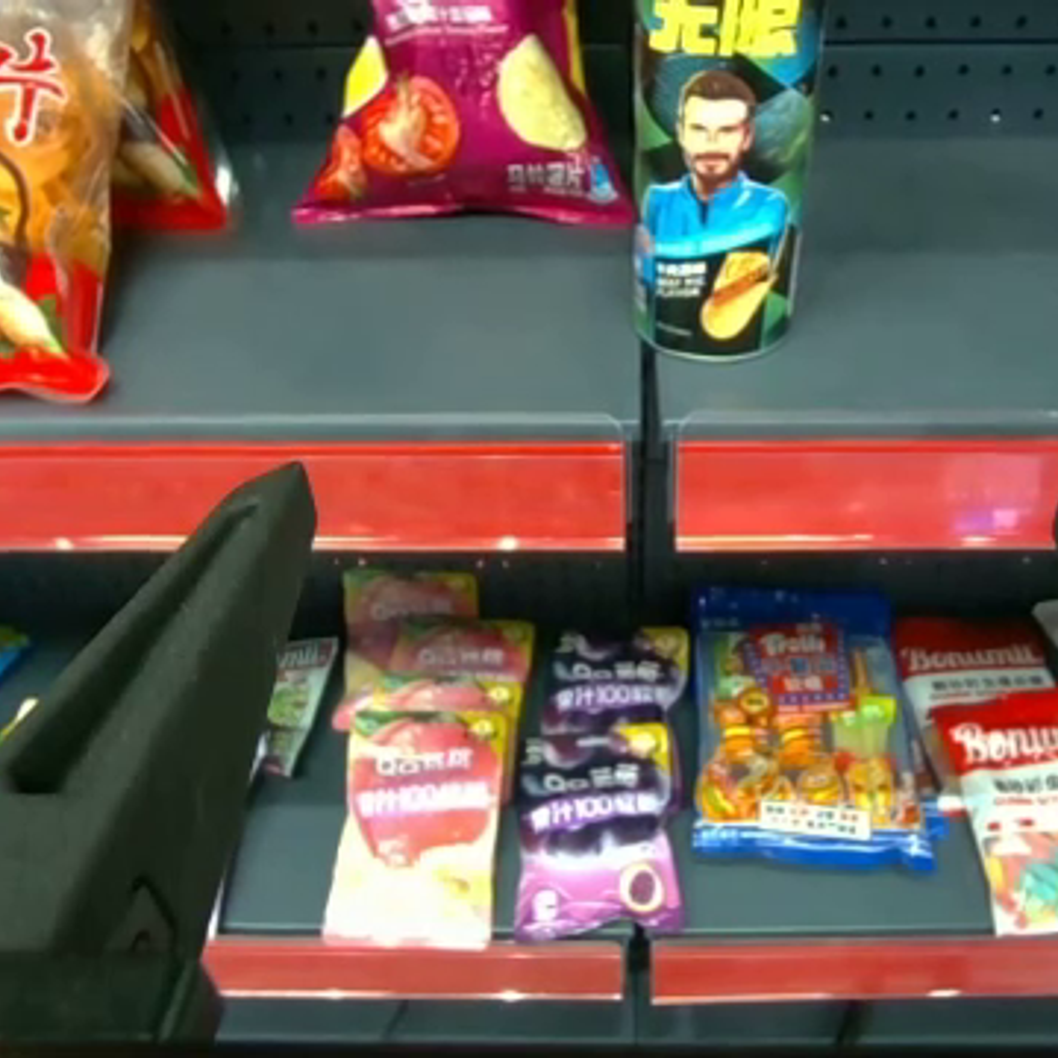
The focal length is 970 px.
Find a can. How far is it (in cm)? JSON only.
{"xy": [727, 54], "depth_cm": 30.9}
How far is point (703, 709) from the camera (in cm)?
70.3
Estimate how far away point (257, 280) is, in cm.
43.3
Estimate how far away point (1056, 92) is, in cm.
54.9
